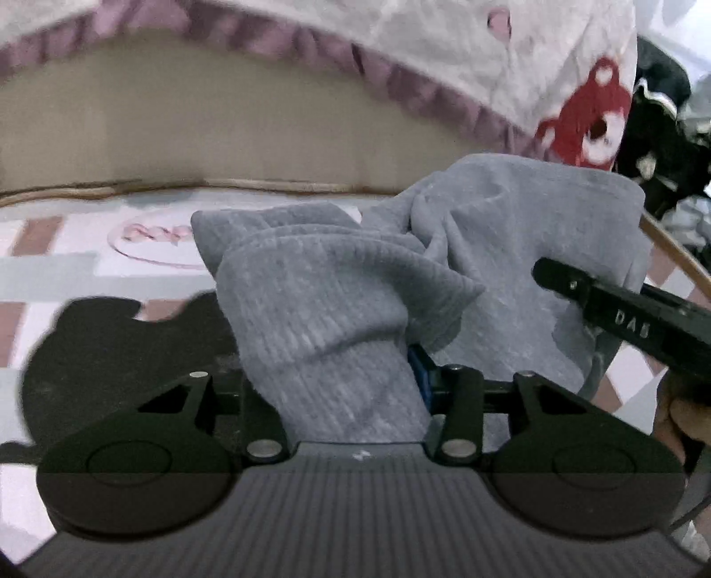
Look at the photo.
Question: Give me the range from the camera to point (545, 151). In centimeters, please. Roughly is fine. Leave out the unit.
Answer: 45

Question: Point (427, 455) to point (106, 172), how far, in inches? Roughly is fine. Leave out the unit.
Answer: 18

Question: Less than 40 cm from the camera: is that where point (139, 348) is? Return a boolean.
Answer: true

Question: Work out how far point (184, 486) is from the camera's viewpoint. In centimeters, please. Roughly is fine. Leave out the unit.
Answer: 5

